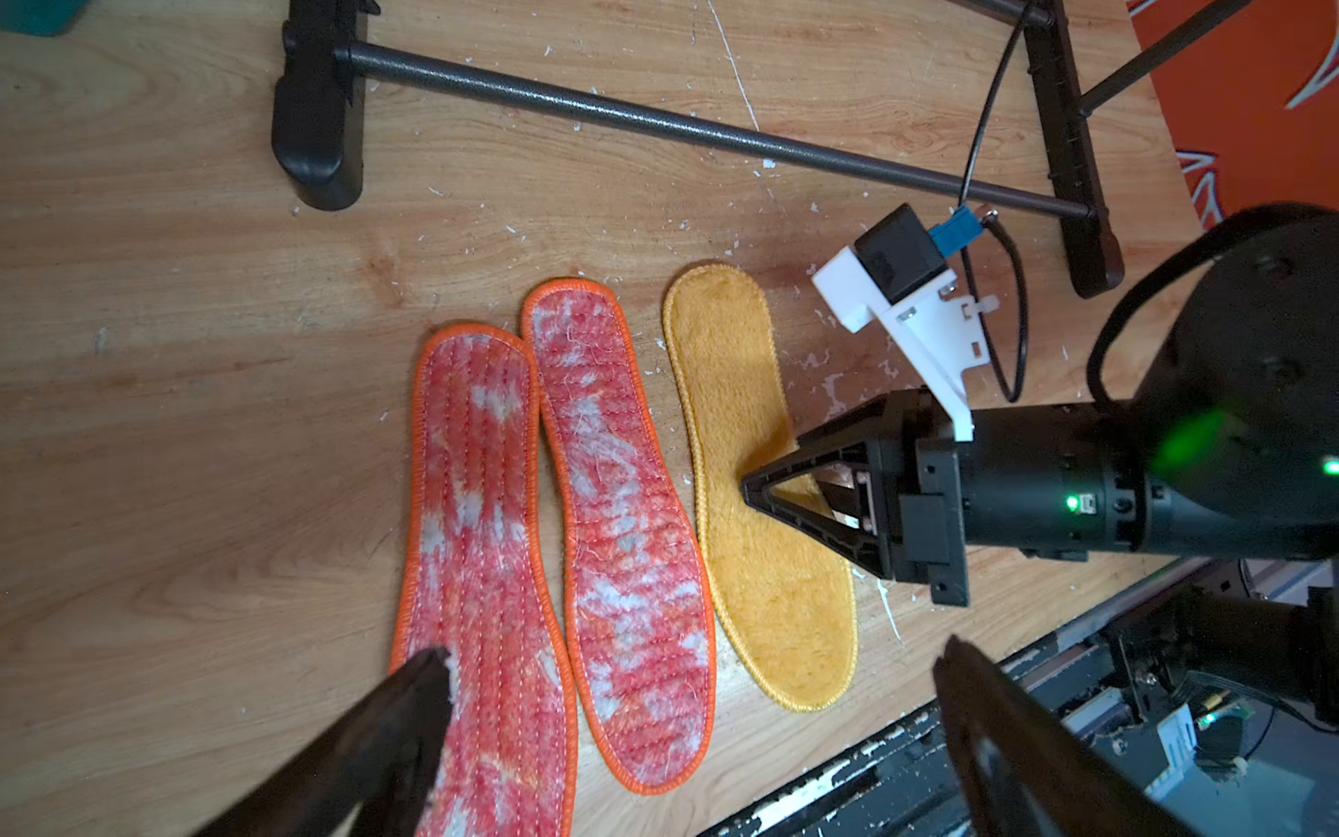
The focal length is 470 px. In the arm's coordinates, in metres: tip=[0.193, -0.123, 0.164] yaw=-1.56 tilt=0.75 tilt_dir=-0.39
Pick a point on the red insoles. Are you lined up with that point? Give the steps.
Red insoles: at (622, 507)
Going straight down, the gripper lands at: (576, 579)
Error right in the image ≈ 0.022 m
Error up in the image ≈ 0.033 m
Image right, in the arm's axes = (cos(yaw), sin(yaw)) = (cos(-1.56), sin(-1.56)) = (0.011, -1.000)
Image up, in the arm's axes = (-sin(yaw), cos(yaw)) = (1.000, 0.011)
Move = error right · image right + error up · image up = 0.022 · (0.011, -1.000) + 0.033 · (1.000, 0.011) = (0.033, -0.022) m
New position = tip + move = (0.193, -0.123) + (0.033, -0.022) = (0.226, -0.145) m
Length of the move = √(0.033² + (-0.022)²) = 0.040 m
Lined up (within 0.02 m)? 0.040 ≥ 0.02, so no
